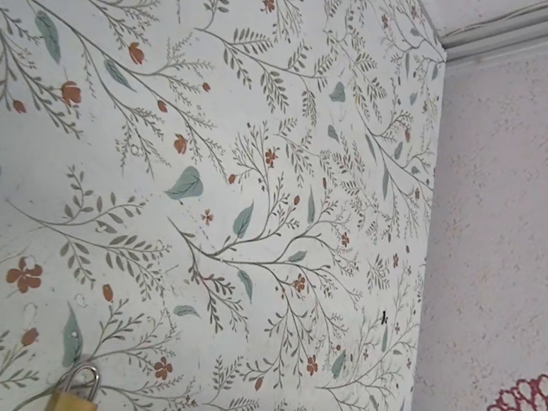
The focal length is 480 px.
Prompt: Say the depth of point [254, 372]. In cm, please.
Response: 36.4

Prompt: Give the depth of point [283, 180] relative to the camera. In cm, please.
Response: 41.1

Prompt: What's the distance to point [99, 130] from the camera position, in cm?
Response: 27.5

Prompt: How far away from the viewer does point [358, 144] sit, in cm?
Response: 52.1

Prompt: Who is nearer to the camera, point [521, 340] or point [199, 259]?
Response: point [199, 259]

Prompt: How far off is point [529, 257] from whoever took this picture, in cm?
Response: 64.9

